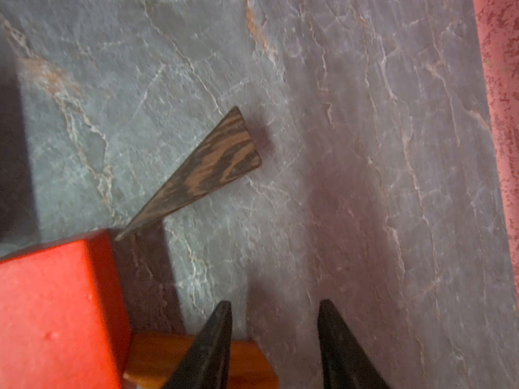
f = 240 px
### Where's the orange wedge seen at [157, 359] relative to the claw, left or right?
left

